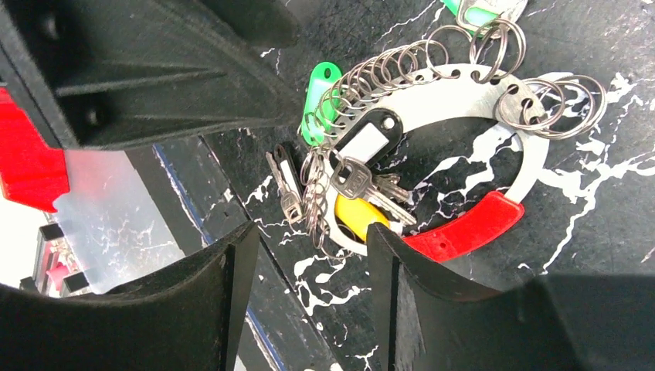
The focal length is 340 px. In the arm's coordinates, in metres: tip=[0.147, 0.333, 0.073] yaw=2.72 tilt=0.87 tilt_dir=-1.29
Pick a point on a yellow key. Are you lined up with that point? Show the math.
Yellow key: at (355, 212)
Where the gripper would land, going straight down: (368, 202)
Offset right in the image ≈ -0.008 m
Offset up in the image ≈ -0.007 m
Image right, in the arm's axes = (cos(yaw), sin(yaw)) = (cos(2.72), sin(2.72)) = (-0.912, 0.409)
Image up, in the arm's axes = (-sin(yaw), cos(yaw)) = (-0.409, -0.912)
Move = offset right * image right + offset up * image up = -0.008 * (-0.912, 0.409) + (-0.007) * (-0.409, -0.912) = (0.010, 0.003) m
Target = tip + move = (0.147, 0.333) + (0.010, 0.003) = (0.157, 0.336) m
Distance to move = sqrt(0.010^2 + 0.003^2) = 0.010 m
Lined up (within 0.02 m)? 0.010 < 0.02, so yes
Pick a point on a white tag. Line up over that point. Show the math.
White tag: at (369, 141)
Where the gripper would land, going straight down: (368, 202)
Offset right in the image ≈ 0.003 m
Offset up in the image ≈ 0.035 m
Image right, in the arm's axes = (cos(yaw), sin(yaw)) = (cos(2.72), sin(2.72)) = (-0.912, 0.409)
Image up, in the arm's axes = (-sin(yaw), cos(yaw)) = (-0.409, -0.912)
Move = offset right * image right + offset up * image up = 0.003 * (-0.912, 0.409) + 0.035 * (-0.409, -0.912) = (-0.017, -0.031) m
Target = tip + move = (0.147, 0.333) + (-0.017, -0.031) = (0.130, 0.302) m
Distance to move = sqrt((-0.017)^2 + (-0.031)^2) = 0.035 m
Already lined up (within 0.02 m)? 0.035 >= 0.02, so no
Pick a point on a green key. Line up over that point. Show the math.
Green key: at (326, 73)
Where the gripper would land, going straight down: (368, 202)
Offset right in the image ≈ -0.032 m
Offset up in the image ≈ 0.070 m
Image right, in the arm's axes = (cos(yaw), sin(yaw)) = (cos(2.72), sin(2.72)) = (-0.912, 0.409)
Image up, in the arm's axes = (-sin(yaw), cos(yaw)) = (-0.409, -0.912)
Move = offset right * image right + offset up * image up = -0.032 * (-0.912, 0.409) + 0.070 * (-0.409, -0.912) = (0.001, -0.077) m
Target = tip + move = (0.147, 0.333) + (0.001, -0.077) = (0.148, 0.256) m
Distance to move = sqrt(0.001^2 + (-0.077)^2) = 0.077 m
Already lined up (within 0.02 m)? 0.077 >= 0.02, so no
